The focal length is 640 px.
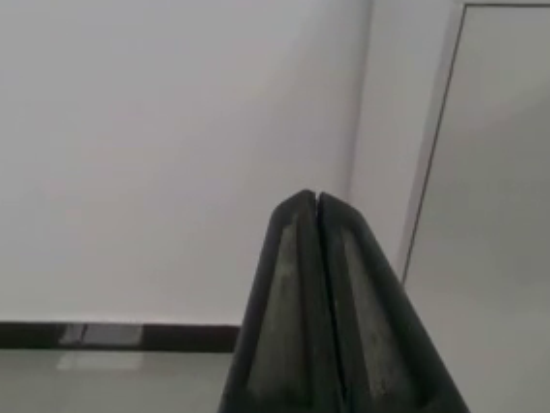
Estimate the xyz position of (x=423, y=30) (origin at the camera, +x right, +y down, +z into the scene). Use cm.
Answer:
(12.8, -15.2, 55.5)

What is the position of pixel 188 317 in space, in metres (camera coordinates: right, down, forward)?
(-0.165, 0.210, 1.186)

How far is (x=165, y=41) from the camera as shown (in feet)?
2.71

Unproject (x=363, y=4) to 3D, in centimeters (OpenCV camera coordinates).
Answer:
(10.9, -25.1, 80.2)

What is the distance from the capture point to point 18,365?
1.19 metres

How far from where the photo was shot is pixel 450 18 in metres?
0.48

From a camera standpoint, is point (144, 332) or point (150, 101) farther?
point (144, 332)

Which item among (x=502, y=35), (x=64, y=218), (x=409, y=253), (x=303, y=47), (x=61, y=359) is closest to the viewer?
(x=502, y=35)

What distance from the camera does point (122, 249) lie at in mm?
1062

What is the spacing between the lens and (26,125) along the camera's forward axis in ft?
2.95

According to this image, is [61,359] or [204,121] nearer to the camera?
[204,121]

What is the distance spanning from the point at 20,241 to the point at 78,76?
0.34 meters

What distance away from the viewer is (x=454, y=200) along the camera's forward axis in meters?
0.57

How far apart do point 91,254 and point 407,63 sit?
674 mm

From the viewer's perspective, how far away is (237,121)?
907 mm

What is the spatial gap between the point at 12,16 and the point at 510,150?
61.9 centimetres

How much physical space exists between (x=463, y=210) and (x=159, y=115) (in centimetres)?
47.9

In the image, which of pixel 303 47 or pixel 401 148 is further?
pixel 303 47

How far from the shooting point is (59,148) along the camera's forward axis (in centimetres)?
92.7

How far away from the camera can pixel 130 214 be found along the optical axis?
3.330 feet

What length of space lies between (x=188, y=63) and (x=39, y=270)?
1.604 feet

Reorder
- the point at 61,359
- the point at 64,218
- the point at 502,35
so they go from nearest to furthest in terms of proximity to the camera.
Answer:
the point at 502,35 < the point at 64,218 < the point at 61,359

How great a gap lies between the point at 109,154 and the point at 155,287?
0.977 ft
